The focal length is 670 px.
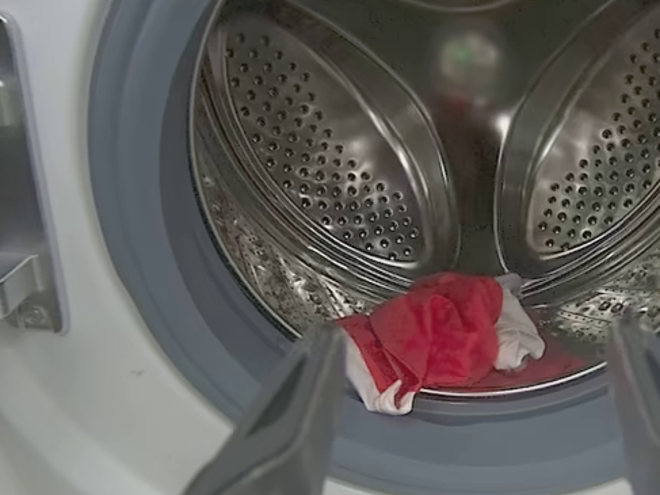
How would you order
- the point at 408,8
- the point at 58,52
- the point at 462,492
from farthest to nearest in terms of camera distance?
1. the point at 408,8
2. the point at 462,492
3. the point at 58,52

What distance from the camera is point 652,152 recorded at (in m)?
0.650

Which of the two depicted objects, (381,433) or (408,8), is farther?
(408,8)

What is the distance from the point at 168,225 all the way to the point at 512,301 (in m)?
0.286

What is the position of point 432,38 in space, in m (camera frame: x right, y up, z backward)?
(0.096, 0.194, -0.633)

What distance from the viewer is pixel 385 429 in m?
0.387

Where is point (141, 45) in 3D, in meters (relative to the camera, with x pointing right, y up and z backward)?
(-0.071, 0.077, -0.287)

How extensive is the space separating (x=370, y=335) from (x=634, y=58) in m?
0.394

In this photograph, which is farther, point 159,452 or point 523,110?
point 523,110

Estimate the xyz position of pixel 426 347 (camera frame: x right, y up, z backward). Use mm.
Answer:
(66, -70, -461)

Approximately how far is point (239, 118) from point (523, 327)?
1.220 ft

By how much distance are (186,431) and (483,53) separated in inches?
17.40

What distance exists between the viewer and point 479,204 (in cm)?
69.9

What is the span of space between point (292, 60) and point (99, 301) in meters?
0.397

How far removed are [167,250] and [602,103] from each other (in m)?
0.484

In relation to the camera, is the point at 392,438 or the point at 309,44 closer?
the point at 392,438

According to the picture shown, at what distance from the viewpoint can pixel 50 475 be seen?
0.375 m

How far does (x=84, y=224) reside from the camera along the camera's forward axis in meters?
0.330

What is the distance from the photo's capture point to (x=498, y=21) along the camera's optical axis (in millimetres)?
620

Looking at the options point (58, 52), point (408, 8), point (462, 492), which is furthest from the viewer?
point (408, 8)

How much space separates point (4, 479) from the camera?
15.04 inches

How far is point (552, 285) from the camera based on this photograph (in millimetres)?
707

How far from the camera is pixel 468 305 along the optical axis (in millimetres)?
475
